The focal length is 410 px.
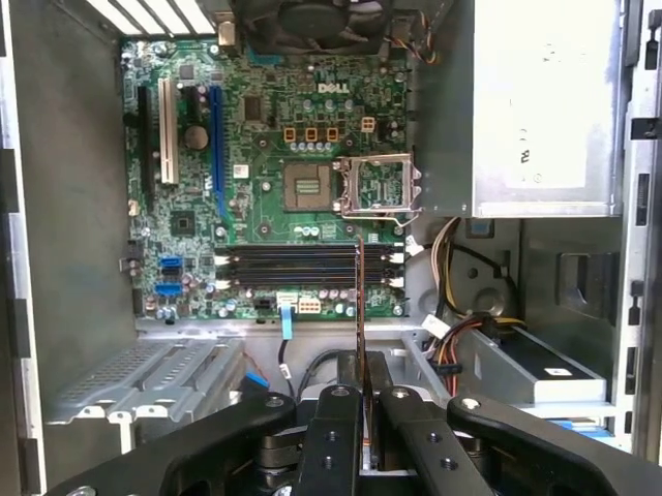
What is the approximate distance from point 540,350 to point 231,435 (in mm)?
249

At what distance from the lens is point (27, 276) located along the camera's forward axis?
0.696ft

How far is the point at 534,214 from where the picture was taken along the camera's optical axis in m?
0.220

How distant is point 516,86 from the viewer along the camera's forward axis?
213mm

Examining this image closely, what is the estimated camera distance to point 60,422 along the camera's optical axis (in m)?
0.229

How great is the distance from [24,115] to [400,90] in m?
0.273

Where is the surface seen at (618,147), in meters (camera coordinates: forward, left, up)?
(0.216, -0.153, 0.056)

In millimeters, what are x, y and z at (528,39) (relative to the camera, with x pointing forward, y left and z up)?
(211, -102, 111)

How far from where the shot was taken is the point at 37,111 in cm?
25.3

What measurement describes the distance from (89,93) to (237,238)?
158mm

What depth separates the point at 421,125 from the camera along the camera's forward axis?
33.9 cm

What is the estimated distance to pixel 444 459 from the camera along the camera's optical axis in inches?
3.17

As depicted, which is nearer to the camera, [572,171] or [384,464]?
[384,464]

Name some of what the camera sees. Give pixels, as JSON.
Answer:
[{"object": "ram", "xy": [361, 299]}]

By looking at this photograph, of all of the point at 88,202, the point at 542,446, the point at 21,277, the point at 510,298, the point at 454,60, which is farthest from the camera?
the point at 510,298

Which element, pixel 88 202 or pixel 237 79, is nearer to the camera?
pixel 88 202

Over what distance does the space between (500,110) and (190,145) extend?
0.250 meters

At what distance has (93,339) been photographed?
0.309 metres
